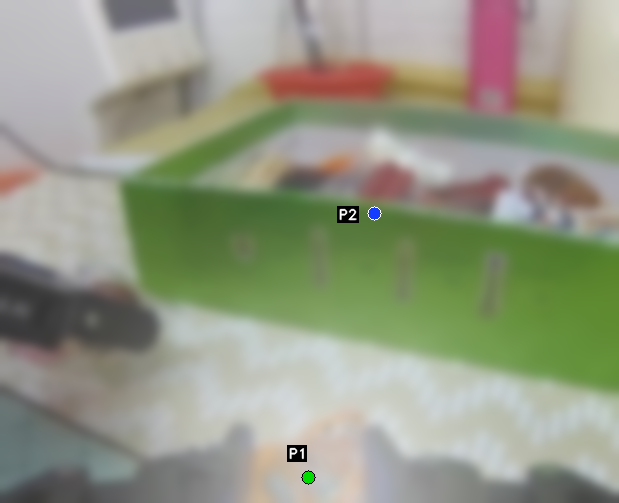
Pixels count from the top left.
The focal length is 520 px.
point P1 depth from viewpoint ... 131 millimeters
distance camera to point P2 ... 210 millimeters
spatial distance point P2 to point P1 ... 112 millimeters
